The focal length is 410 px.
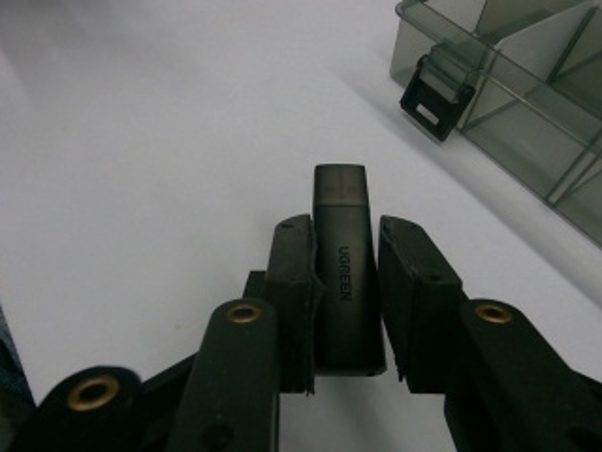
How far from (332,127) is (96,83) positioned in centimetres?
11.2

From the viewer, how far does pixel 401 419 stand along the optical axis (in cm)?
11.3

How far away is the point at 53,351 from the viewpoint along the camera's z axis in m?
0.122

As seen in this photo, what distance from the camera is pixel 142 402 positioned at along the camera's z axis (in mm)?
60

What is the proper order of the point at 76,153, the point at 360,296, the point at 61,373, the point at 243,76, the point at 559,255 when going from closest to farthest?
the point at 360,296, the point at 61,373, the point at 559,255, the point at 76,153, the point at 243,76

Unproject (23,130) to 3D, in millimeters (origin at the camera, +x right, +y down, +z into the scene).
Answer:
(-116, -40, 174)

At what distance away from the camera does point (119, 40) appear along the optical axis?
21.2 cm

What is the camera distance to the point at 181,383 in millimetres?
67

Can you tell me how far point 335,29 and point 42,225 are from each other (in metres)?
0.174

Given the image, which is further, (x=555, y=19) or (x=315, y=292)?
(x=555, y=19)

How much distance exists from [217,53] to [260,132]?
6.3 centimetres

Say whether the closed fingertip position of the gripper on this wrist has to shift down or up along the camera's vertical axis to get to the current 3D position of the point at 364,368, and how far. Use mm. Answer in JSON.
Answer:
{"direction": "down", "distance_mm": 22}

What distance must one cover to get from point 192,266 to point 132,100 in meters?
0.093

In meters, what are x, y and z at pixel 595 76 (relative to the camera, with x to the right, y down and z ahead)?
(0.131, -0.067, 0.177)

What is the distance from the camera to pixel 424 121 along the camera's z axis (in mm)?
173

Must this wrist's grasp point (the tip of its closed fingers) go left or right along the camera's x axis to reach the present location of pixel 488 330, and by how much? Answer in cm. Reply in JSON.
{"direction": "right", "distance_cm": 1.8}

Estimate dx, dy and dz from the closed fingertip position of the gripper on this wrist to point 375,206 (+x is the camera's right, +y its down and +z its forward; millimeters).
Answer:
(17, -14, 43)

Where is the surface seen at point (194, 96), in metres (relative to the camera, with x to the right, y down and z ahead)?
(-0.049, -0.059, 0.189)

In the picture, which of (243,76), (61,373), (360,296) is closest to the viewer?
(360,296)

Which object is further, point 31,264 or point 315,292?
point 31,264

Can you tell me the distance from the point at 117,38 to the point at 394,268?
0.671ft

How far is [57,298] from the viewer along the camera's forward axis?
13.2cm

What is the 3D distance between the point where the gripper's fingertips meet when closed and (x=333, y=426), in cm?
4.9

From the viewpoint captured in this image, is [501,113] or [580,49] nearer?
[501,113]

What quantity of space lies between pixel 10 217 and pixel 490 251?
0.173 m

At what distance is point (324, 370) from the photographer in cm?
8.2

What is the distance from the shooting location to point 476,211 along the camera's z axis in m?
0.155
